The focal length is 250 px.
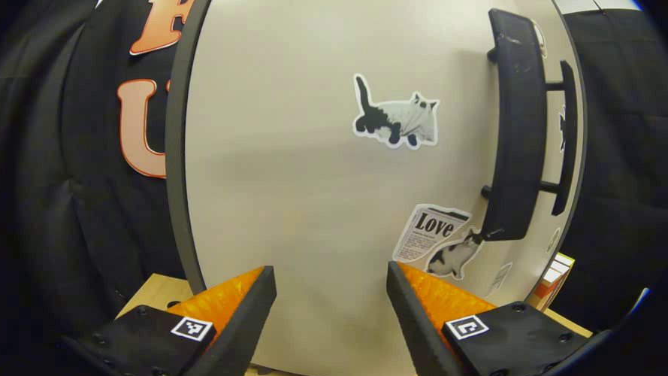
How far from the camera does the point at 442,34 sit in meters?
0.129

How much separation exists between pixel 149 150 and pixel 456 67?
2.414 ft

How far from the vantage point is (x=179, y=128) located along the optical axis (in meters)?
0.151

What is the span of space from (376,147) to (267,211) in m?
0.092

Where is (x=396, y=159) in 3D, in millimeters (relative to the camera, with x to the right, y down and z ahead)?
(42, -21, 157)

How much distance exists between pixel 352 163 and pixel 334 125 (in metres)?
0.031

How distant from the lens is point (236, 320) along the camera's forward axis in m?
0.086

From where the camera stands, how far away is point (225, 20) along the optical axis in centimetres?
12.8

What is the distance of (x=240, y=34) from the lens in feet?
0.435

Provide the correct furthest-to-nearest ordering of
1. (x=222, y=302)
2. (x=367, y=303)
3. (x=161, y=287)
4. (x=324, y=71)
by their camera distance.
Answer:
1. (x=161, y=287)
2. (x=367, y=303)
3. (x=324, y=71)
4. (x=222, y=302)

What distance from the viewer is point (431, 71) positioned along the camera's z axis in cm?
13.9

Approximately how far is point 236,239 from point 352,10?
21.6 cm

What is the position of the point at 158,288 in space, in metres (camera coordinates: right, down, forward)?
(-0.536, 0.377, 0.539)

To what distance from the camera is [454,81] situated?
0.459 ft

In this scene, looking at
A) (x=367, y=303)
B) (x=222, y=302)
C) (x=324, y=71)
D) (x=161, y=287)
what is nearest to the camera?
(x=222, y=302)

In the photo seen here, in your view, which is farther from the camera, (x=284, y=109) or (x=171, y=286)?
(x=171, y=286)

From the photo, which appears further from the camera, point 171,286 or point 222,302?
point 171,286

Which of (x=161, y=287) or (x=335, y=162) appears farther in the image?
(x=161, y=287)

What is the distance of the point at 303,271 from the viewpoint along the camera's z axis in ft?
0.603

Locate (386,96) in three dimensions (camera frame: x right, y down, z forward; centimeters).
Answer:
(3.5, -6.7, 14.5)

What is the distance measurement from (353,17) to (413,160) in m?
0.124

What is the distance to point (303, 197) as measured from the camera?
16.5 cm

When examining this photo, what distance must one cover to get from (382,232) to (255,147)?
4.47 inches
